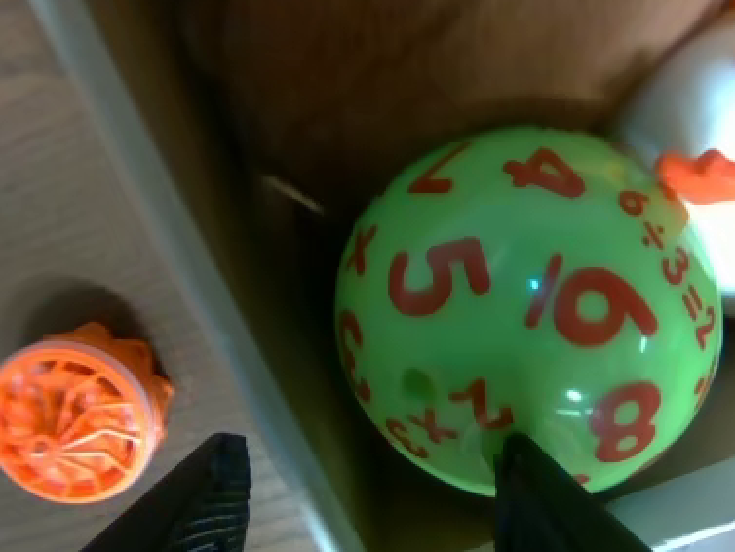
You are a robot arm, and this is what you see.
To carry something from the small orange wheel at <67, 418> over to the brown toy at <472, 28>, which direction in the camera image does the arm travel, right or left?
Right.
Reading the picture downward from its upper edge, which comes last, the green ball at <531, 315> or the brown toy at <472, 28>?
The green ball.
If objects in the photo were listed from top to bottom, which of the small orange wheel at <67, 418> or the brown toy at <472, 28> would come later?
The small orange wheel.
If the two objects were slid sideways until they lined up along the camera's line of sight, which would be blocked from view, the green ball at <531, 315> or the small orange wheel at <67, 418>?
The small orange wheel.
In image coordinates where x increases rightward, what sign, positive or negative, does the horizontal displacement from the small orange wheel at <67, 418> to the brown toy at <472, 28> have?
Positive.
To move the green ball at <531, 315> off the picture by the shortest route, should it be slid left or right?
Right.
